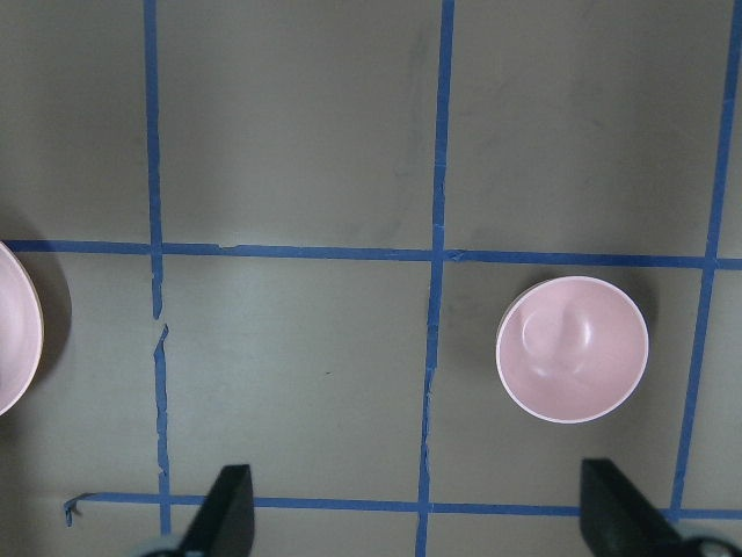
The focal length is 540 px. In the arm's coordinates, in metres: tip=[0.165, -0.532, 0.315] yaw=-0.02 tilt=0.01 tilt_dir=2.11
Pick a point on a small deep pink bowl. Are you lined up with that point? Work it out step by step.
Small deep pink bowl: at (573, 337)
Going straight down, the gripper lands at: (391, 310)
Offset right in the image ≈ 0.160 m
Offset up in the image ≈ -0.027 m
Image right, in the arm's axes = (cos(yaw), sin(yaw)) = (cos(-0.02), sin(-0.02)) = (1.000, -0.020)
Image up, in the arm's axes = (-sin(yaw), cos(yaw)) = (0.020, 1.000)
Move = offset right · image right + offset up · image up = 0.160 · (1.000, -0.020) + (-0.027) · (0.020, 1.000) = (0.159, -0.030) m
New position = tip + move = (0.165, -0.532) + (0.159, -0.030) = (0.324, -0.562) m
Distance to move = √(0.159² + (-0.030)²) = 0.162 m
Lined up (within 0.02 m)? 0.162 ≥ 0.02, so no
